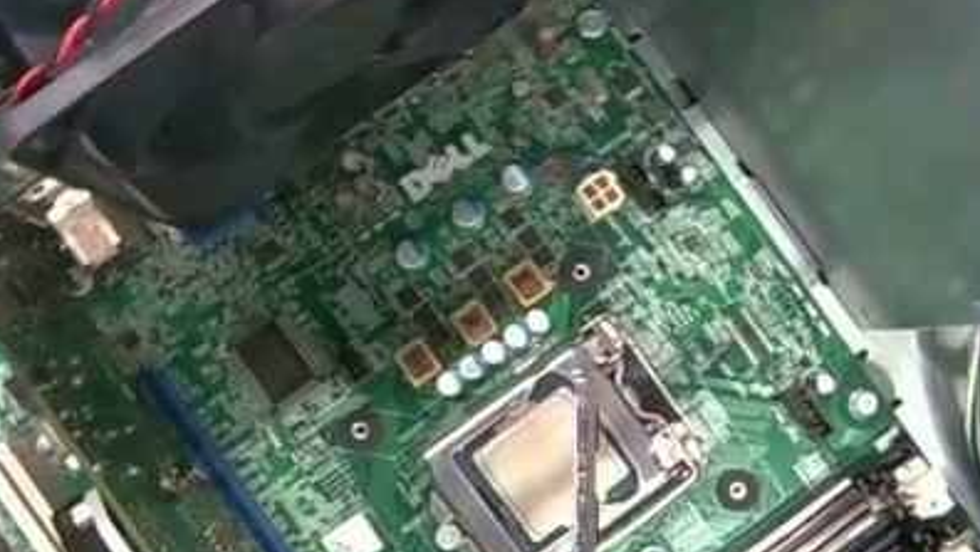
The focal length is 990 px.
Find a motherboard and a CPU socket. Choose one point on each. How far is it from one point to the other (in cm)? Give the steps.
Motherboard: pixel (238, 478), depth ~ 26.4 cm
CPU socket: pixel (508, 464), depth ~ 26.7 cm
Gap across the image ~ 7.3 cm
Depth gap = 26.7 - 26.4 = 0.3 cm
Total distance = sqrt(gap across the image**2 + depth gap**2) = sqrt(7.3**2 + 0.3**2) = 7.3 cm
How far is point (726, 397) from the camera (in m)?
0.28
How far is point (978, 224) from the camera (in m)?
0.19
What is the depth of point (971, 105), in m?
0.17
